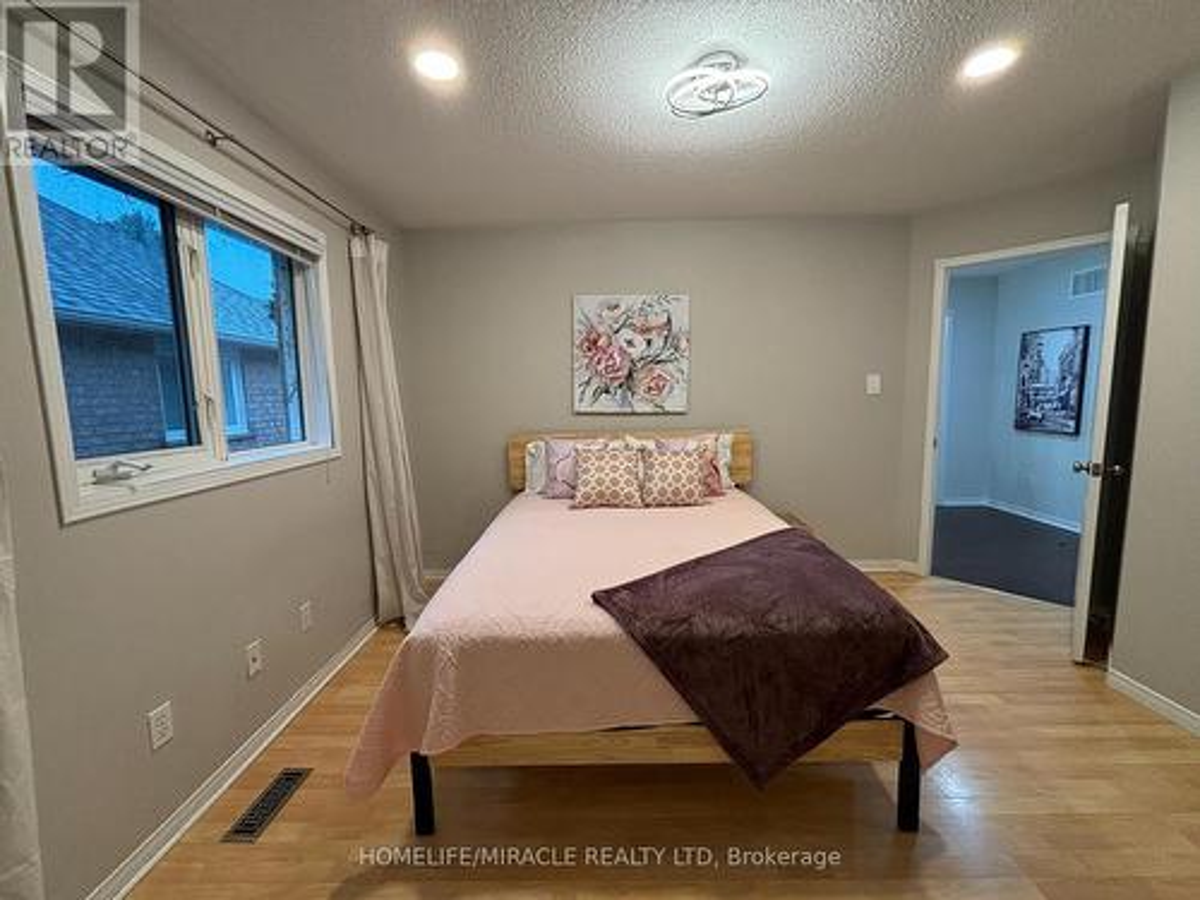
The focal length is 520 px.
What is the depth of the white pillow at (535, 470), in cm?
326.8
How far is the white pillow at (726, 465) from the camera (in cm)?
326.0
